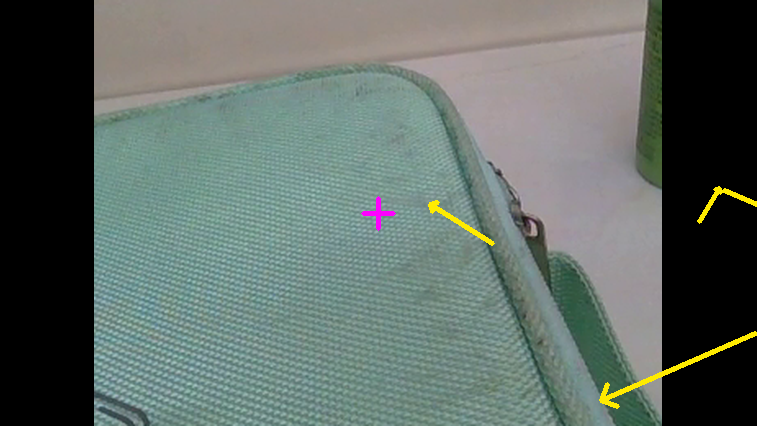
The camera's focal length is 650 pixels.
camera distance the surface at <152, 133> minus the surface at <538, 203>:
-81 mm
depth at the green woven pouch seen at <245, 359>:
134 mm
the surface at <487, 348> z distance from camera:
123 mm
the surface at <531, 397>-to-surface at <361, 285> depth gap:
31 mm
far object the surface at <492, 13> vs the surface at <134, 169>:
The surface at <492, 13>
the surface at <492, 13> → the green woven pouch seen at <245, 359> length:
362 mm
